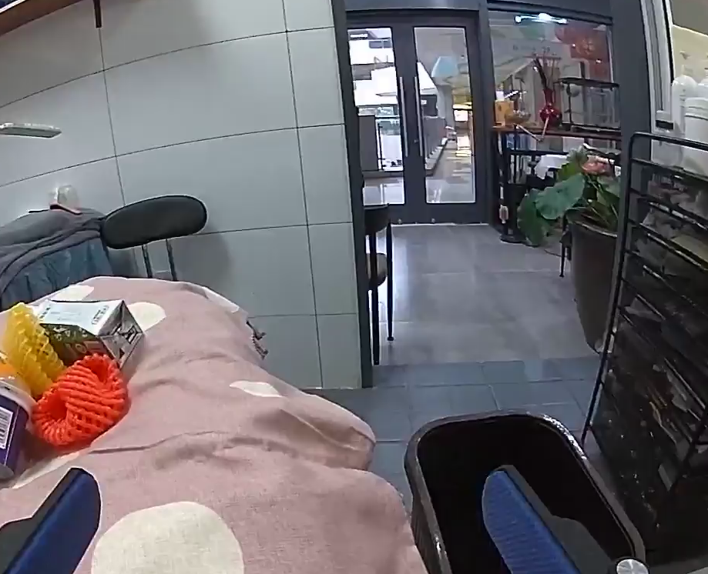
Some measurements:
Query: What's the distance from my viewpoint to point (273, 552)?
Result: Approximately 18.6 cm
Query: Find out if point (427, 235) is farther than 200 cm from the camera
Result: Yes
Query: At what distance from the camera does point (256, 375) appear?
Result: Approximately 37.2 cm
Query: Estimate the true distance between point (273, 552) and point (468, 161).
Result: Approximately 457.8 cm
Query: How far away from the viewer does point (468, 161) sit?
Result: Approximately 440.8 cm
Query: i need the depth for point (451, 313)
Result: Approximately 259.1 cm
